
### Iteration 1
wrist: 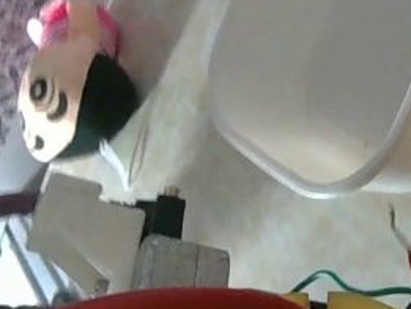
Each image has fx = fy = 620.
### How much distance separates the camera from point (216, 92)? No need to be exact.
approx. 36 cm

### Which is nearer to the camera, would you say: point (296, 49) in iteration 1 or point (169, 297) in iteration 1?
point (169, 297) in iteration 1

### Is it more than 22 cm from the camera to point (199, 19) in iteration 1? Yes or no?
yes


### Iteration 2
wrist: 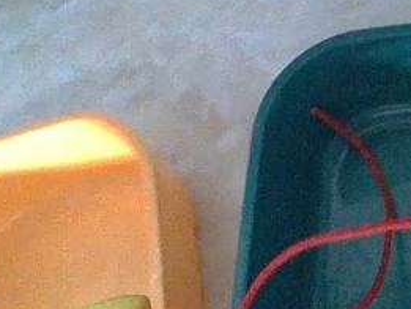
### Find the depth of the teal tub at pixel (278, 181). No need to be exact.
approx. 28 cm

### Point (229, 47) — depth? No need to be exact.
approx. 37 cm

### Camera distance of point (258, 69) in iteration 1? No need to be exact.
approx. 38 cm


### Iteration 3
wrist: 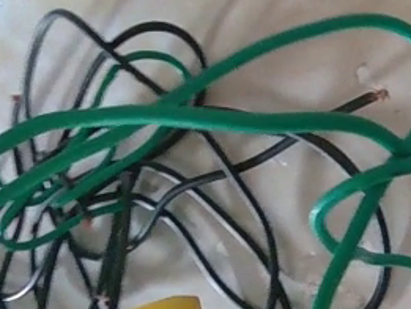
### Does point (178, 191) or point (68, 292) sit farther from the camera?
point (68, 292)


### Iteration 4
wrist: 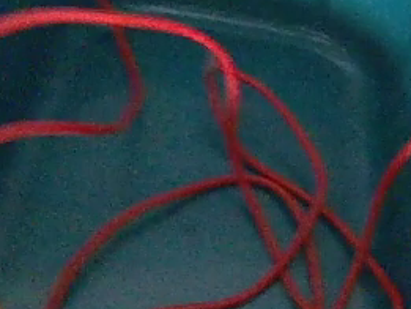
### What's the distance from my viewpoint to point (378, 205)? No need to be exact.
approx. 22 cm

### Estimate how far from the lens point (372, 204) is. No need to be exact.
approx. 22 cm

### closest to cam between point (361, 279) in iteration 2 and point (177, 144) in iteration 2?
point (361, 279) in iteration 2

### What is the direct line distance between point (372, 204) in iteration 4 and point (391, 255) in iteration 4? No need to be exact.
approx. 2 cm

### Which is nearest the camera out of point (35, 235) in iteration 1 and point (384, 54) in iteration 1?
point (35, 235) in iteration 1

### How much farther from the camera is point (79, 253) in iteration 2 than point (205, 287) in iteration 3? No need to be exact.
14 cm

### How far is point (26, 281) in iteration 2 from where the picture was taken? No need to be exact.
approx. 38 cm

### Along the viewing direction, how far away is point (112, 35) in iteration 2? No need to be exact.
approx. 42 cm

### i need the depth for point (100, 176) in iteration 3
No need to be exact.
approx. 23 cm

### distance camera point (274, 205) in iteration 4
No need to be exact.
approx. 24 cm

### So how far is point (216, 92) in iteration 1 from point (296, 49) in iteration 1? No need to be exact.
approx. 6 cm

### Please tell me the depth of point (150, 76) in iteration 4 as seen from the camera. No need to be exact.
approx. 27 cm

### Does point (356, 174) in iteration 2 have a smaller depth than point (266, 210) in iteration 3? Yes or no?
no

